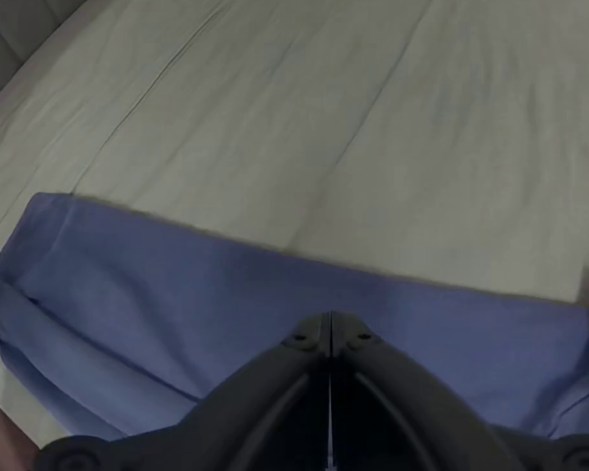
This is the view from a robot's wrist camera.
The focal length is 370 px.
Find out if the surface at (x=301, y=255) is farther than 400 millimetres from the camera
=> no
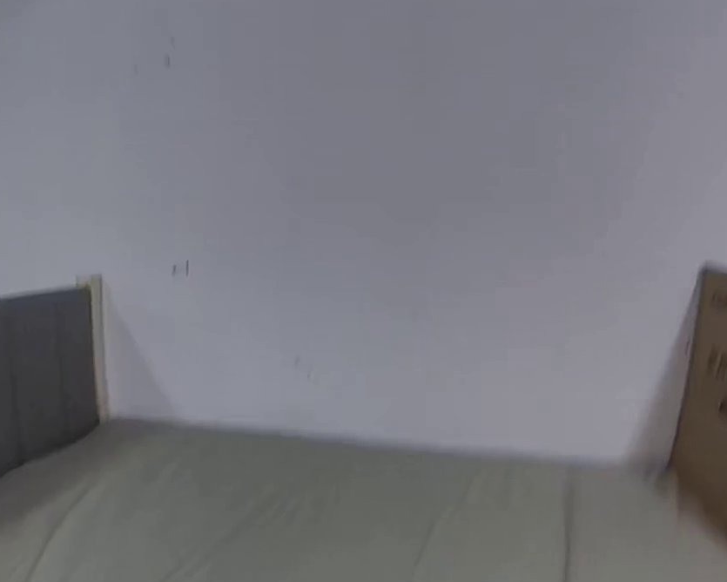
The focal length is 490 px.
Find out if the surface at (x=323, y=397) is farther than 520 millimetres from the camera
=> yes
